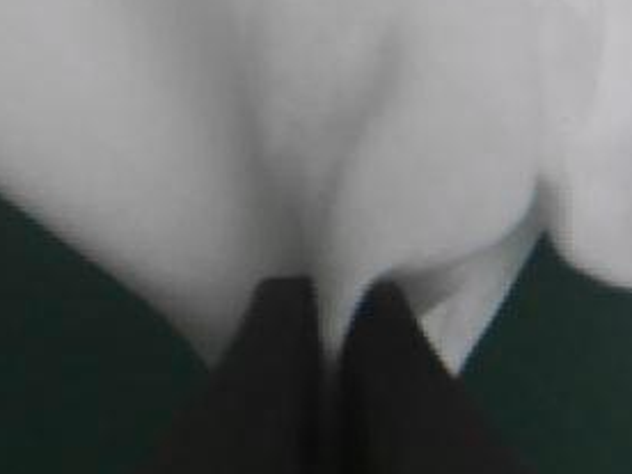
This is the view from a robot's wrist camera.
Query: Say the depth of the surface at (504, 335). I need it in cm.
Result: 19.5 cm
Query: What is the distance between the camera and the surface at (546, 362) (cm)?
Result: 19.4 cm
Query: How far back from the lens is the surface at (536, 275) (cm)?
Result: 19.0 cm
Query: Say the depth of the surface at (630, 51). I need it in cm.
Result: 16.7 cm
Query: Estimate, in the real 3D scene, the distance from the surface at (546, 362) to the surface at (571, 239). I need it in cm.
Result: 3.2 cm
